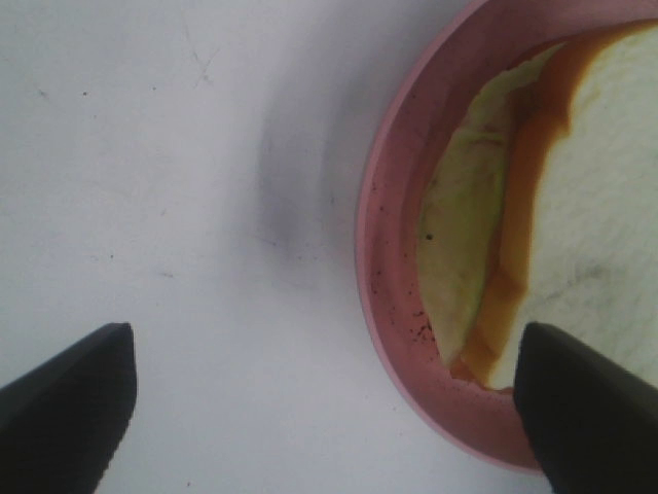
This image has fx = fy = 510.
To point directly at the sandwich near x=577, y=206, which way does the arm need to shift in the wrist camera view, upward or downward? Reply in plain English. Nudge it up.
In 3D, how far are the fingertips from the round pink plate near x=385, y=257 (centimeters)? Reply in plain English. The fingertips are 10.1 cm from the round pink plate near x=385, y=257.
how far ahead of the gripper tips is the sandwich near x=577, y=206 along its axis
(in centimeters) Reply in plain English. Around 6.7 cm to go.
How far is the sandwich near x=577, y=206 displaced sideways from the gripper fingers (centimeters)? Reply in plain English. Roughly 8.7 cm right.
